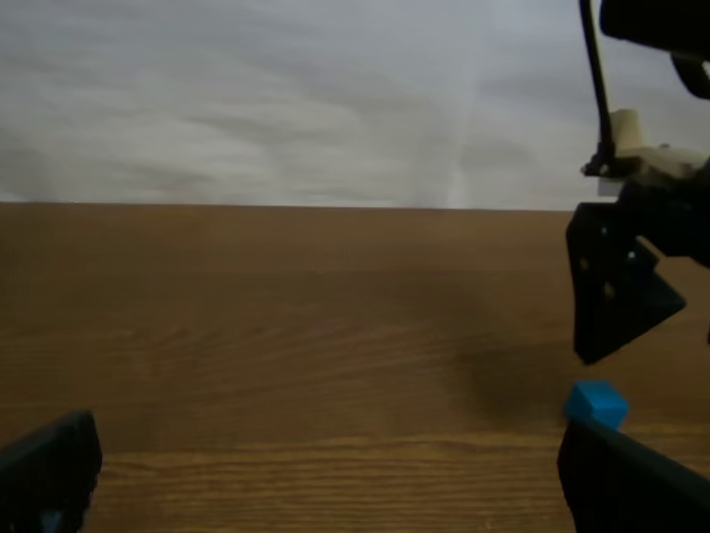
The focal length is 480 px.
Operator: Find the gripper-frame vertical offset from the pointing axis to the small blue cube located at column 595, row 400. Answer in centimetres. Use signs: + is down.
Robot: 15.0
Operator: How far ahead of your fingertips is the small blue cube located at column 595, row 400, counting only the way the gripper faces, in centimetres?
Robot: 18.9
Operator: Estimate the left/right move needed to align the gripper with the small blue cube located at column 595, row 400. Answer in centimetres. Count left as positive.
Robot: -17.2
